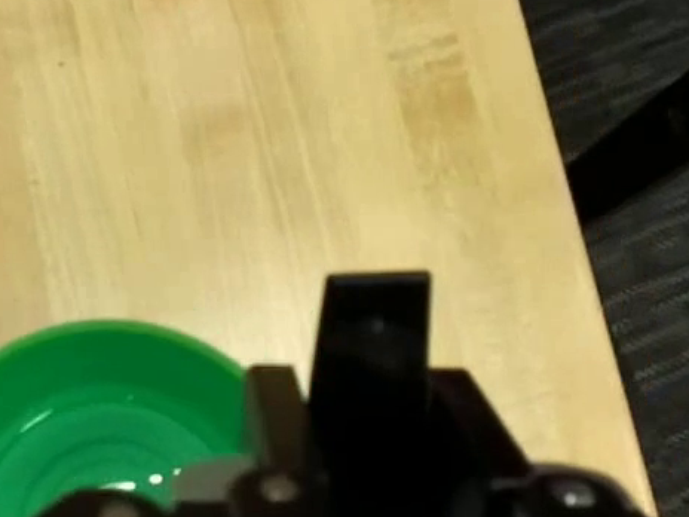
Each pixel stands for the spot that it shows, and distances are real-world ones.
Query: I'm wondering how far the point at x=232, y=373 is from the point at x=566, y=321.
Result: They're about 128 mm apart.
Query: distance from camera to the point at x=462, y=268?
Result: Around 383 mm.
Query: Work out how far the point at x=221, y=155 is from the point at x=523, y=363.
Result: About 124 mm, straight-line.
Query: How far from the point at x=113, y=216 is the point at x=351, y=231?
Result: About 81 mm.
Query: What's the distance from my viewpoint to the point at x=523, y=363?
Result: The camera is 379 mm from the point at x=523, y=363.
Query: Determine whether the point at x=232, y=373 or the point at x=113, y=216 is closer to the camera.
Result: The point at x=232, y=373, I think.
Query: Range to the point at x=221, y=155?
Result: 377 mm, roughly.
